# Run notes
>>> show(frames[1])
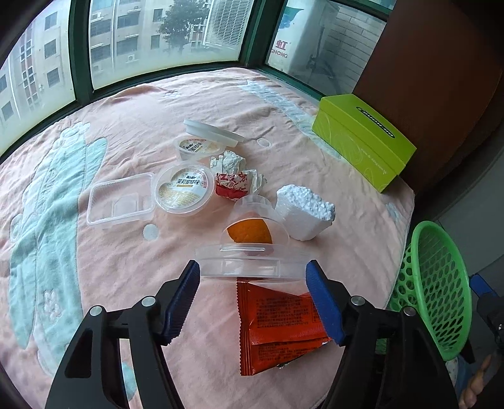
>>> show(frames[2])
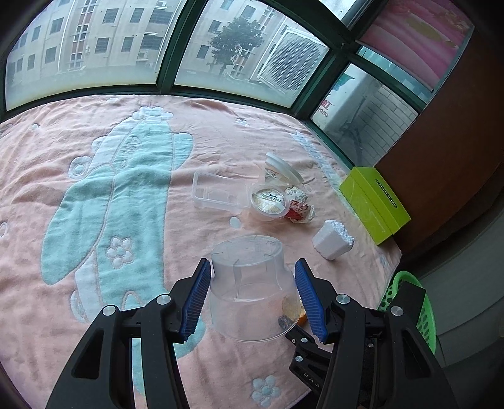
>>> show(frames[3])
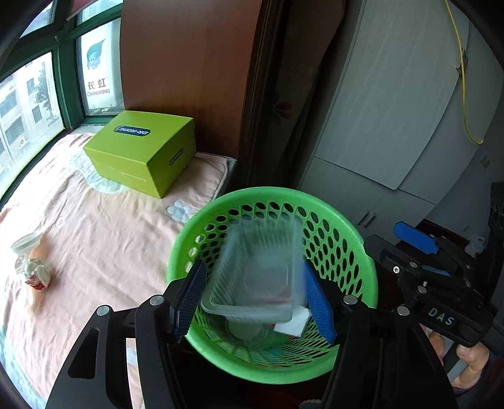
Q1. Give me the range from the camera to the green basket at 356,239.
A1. 254mm

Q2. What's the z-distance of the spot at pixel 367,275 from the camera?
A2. 221mm

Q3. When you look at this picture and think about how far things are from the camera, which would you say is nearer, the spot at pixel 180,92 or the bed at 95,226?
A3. The bed at 95,226

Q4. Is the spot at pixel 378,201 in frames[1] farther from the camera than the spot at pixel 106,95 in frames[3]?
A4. No

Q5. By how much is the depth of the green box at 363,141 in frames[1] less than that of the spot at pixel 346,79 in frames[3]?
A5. 85mm

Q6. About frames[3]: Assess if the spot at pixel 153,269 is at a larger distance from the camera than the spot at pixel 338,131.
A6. No

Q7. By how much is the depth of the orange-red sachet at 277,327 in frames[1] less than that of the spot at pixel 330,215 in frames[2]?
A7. 277mm

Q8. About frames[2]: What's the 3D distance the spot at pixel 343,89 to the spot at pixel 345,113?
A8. 150mm

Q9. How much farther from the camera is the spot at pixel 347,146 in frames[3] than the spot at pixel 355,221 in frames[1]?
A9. 278mm

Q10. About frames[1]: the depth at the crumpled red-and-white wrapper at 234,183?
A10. 207mm

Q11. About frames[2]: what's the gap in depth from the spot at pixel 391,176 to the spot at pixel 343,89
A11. 338mm

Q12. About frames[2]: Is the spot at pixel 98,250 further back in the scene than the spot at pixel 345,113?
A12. No

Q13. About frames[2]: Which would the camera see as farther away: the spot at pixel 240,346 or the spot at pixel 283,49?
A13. The spot at pixel 283,49

